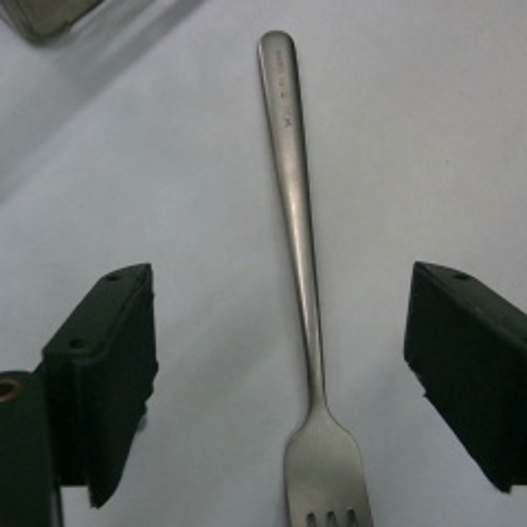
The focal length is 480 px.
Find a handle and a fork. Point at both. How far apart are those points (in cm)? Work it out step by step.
Handle: pixel (277, 49), depth ≈ 16.9 cm
Fork: pixel (326, 481), depth ≈ 13.9 cm
Gap across the image ≈ 14.1 cm
Depth gap = 16.9 - 13.9 = 3.0 cm
Total distance = sqrt(gap across the image^2 + depth gap^2) = sqrt(14.1^2 + 3.0^2) = 14.4 cm
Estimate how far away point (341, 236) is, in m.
0.157
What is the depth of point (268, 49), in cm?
16.9
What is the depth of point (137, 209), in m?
0.157
